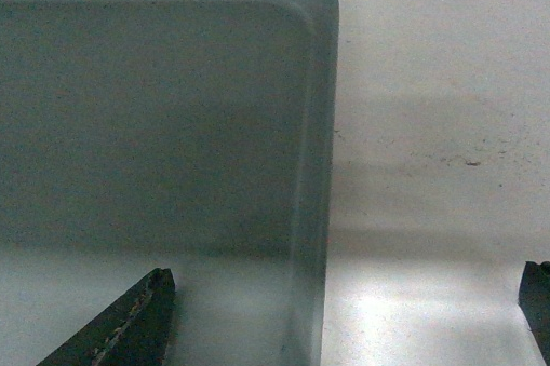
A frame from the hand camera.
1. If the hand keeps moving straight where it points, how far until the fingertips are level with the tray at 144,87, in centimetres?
6
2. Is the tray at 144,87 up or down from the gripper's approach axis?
up
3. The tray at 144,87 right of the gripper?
Nope
